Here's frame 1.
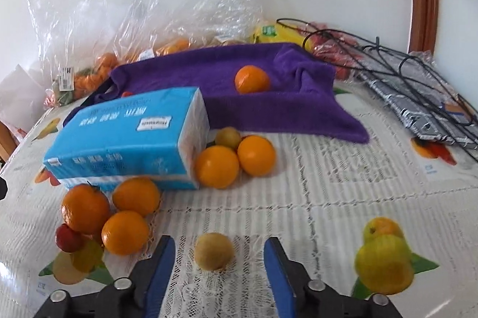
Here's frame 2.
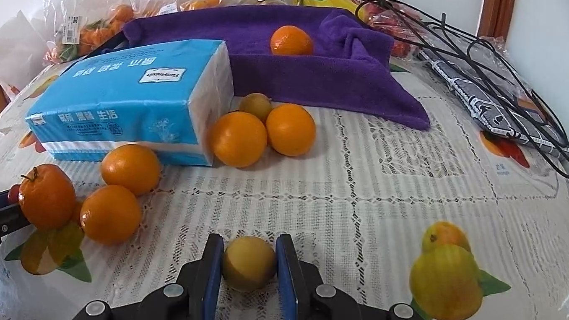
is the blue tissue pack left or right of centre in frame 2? left
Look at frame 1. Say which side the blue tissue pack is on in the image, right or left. left
